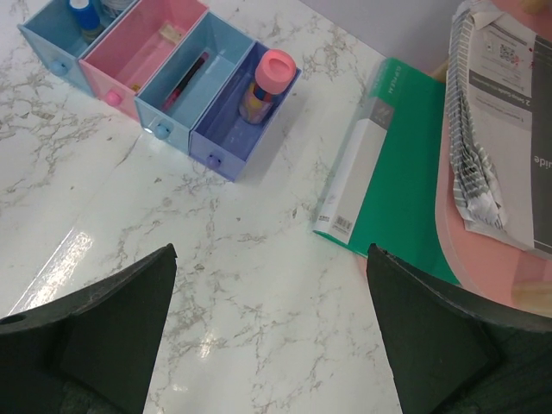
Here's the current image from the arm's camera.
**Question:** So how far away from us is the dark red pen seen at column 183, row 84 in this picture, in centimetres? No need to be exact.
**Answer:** 48

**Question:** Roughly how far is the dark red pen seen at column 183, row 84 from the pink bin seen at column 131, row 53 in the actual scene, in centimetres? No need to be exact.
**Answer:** 8

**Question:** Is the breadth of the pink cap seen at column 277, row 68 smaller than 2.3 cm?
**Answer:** no

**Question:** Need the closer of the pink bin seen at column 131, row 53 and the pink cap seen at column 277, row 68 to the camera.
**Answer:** pink cap

